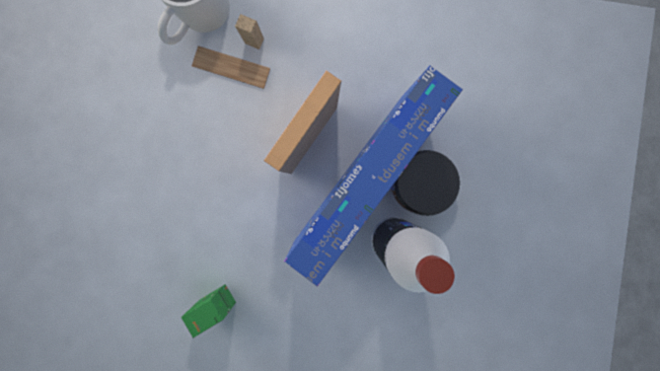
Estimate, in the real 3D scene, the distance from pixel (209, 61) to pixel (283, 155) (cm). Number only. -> 23
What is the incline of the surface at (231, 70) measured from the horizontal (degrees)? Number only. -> 0
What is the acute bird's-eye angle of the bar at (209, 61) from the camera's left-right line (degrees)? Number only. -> 17
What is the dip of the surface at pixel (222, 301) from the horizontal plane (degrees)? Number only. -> 90
